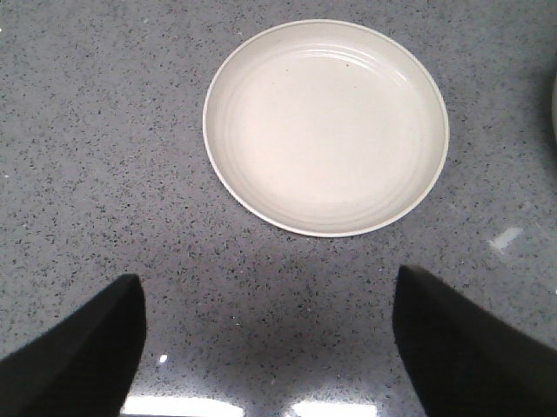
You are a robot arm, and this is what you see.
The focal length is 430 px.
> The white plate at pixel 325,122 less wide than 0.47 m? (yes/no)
yes
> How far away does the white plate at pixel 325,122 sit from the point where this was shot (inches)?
14.4 in
